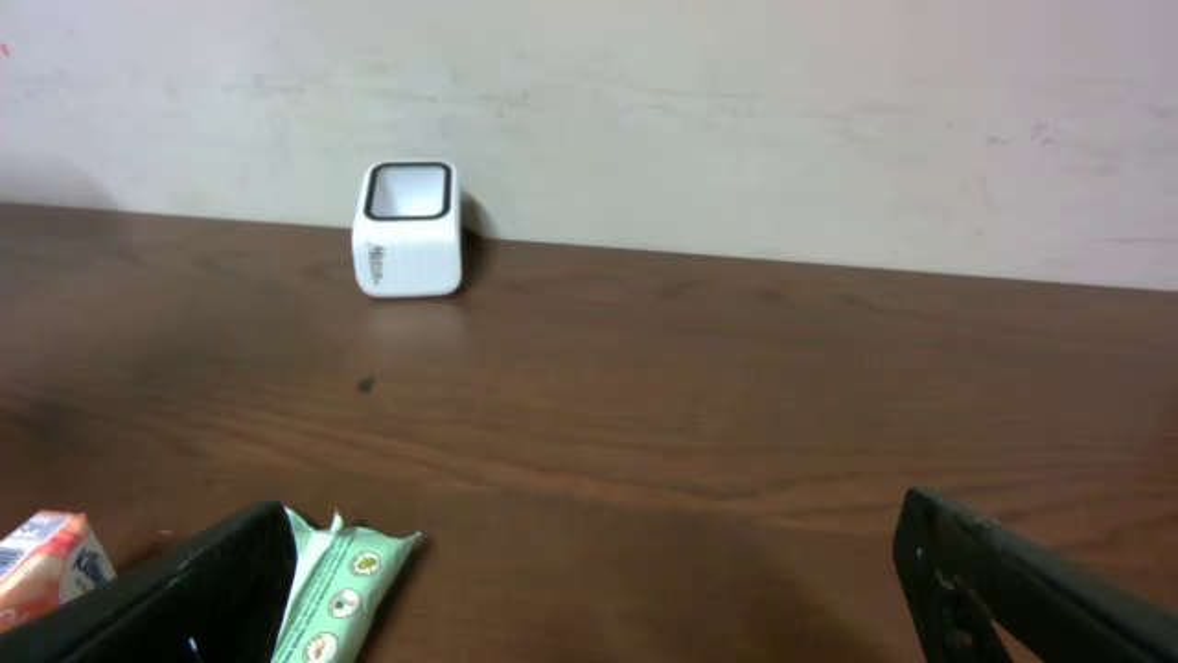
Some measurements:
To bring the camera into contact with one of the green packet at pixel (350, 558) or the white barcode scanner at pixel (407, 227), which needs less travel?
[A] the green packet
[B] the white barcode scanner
A

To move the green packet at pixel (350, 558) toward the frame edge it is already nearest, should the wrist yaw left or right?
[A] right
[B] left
A

